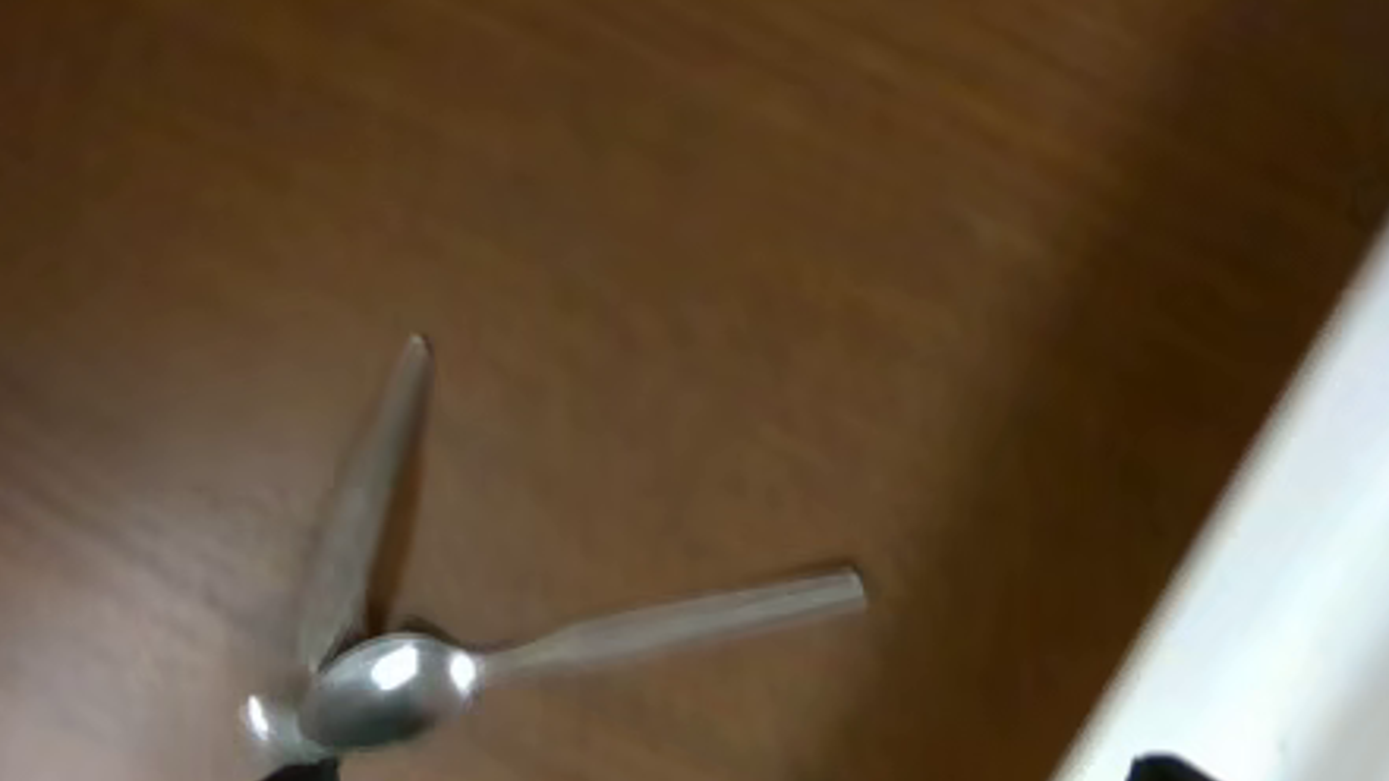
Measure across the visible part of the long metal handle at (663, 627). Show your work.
Physical span ~ 9.7 cm
Opposite edges: (481, 665), (861, 587)
Span in pixels = sqrt((861 - 481)**2 + (665 - 587)**2) = 388 px
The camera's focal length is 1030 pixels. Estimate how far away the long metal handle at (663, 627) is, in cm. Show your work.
Depth = focal length * physical span / span in pixels = 1030 * 9.7 / 388 = 25.8 cm
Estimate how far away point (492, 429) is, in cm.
23.9
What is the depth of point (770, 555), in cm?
23.7
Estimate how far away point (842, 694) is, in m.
0.243
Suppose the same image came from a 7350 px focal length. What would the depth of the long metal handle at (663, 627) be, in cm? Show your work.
Depth = focal length * physical span / span in pixels = 7350 * 9.7 / 388 = 183.8 cm
